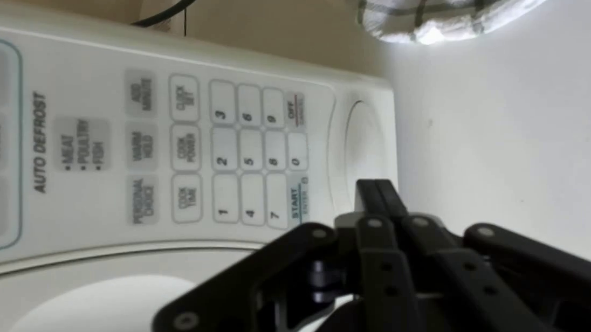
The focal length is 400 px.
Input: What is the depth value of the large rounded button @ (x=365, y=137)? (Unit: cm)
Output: The camera is 20.9 cm from the large rounded button @ (x=365, y=137).
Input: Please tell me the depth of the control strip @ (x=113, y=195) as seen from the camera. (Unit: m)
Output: Maybe 0.135 m.
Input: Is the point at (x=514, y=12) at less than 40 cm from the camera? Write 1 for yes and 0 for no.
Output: 1
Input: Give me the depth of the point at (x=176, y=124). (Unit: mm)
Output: Roughly 149 mm from the viewpoint.
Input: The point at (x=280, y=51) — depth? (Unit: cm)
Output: 35.8 cm from the camera.
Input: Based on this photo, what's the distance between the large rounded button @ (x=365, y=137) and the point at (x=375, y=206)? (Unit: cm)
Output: About 7.3 cm, straight-line.
